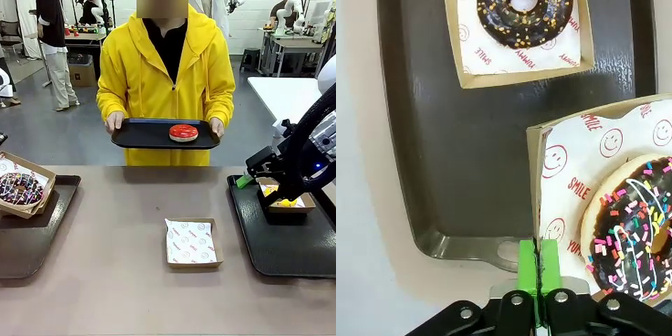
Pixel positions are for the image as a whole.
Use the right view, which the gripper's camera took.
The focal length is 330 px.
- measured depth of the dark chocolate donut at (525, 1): 28.4 centimeters
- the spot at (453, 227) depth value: 41.2 centimeters
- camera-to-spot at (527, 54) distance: 32.3 centimeters
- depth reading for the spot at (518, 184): 37.7 centimeters
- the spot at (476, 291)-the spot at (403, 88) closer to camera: the spot at (403, 88)
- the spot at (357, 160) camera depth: 41.0 centimeters
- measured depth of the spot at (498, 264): 38.8 centimeters
